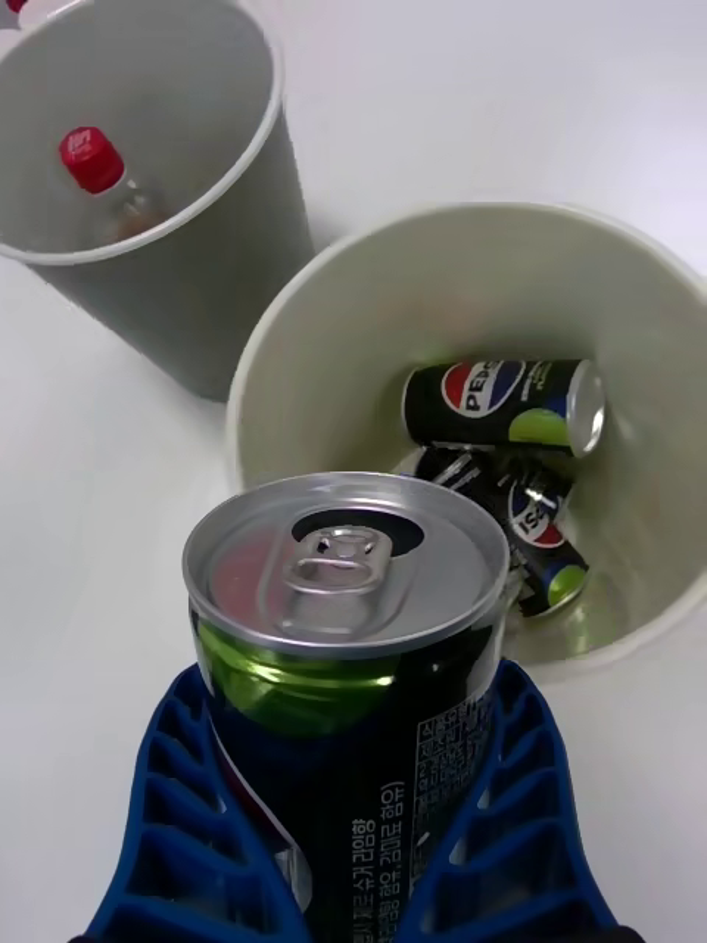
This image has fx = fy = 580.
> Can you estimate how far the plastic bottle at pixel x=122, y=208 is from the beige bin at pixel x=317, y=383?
Looks like 196 mm.
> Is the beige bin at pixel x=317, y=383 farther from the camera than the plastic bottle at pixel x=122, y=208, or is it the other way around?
Farther: the plastic bottle
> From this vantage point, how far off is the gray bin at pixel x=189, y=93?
Roughly 405 mm from the viewpoint.
